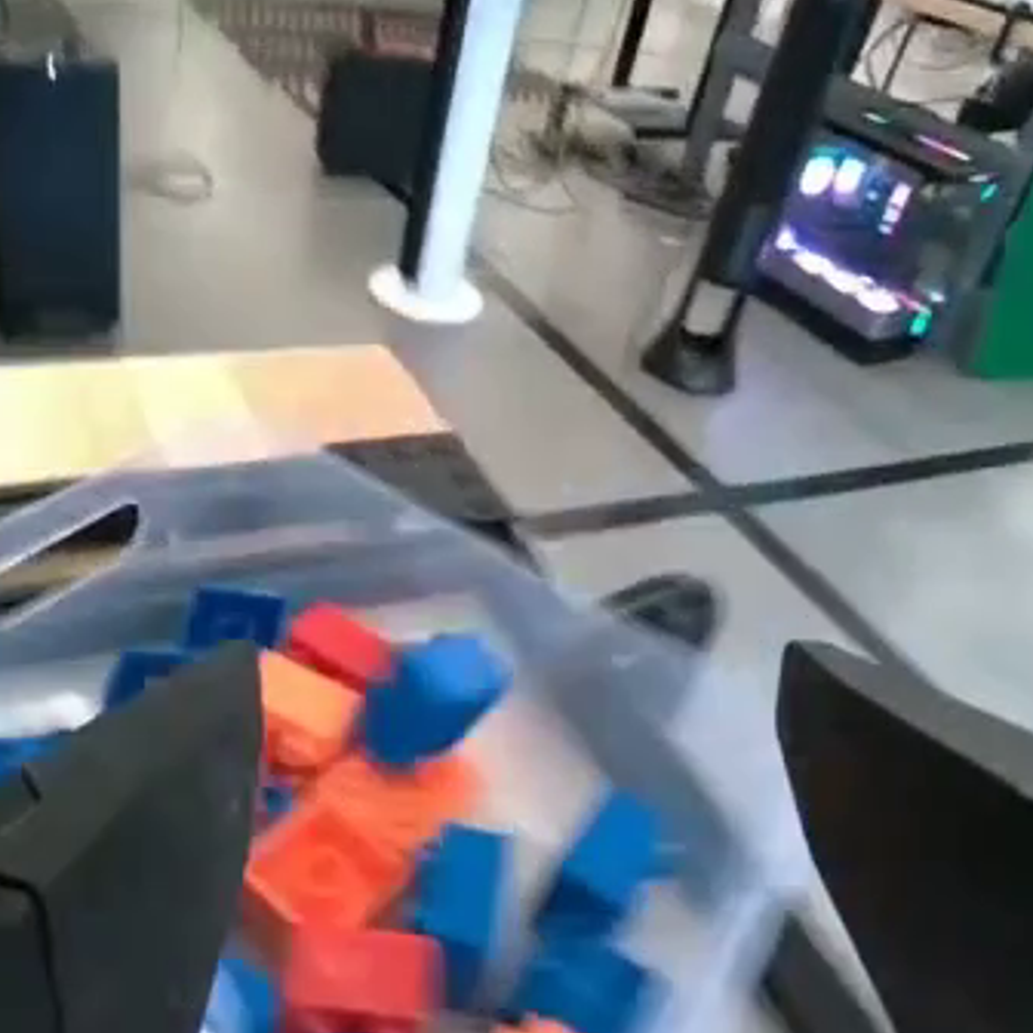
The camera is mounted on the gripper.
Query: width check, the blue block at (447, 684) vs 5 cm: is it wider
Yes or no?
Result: No
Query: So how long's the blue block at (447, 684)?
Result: 4.1 cm
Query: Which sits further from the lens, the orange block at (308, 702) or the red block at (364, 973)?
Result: The orange block
